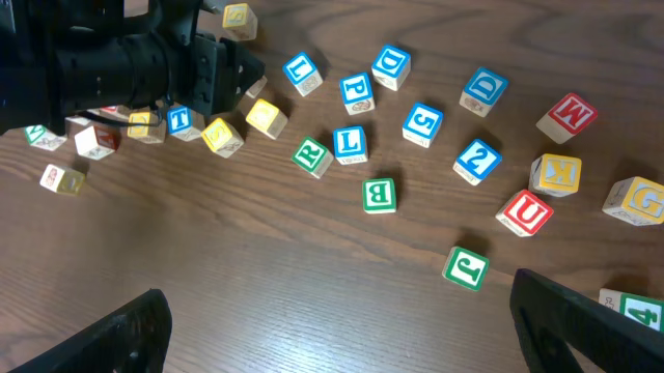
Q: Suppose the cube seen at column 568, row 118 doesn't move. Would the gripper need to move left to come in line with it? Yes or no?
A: no
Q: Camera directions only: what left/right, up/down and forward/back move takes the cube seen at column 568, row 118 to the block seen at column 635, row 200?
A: right 3.9 cm / down 7.2 cm / back 2.3 cm
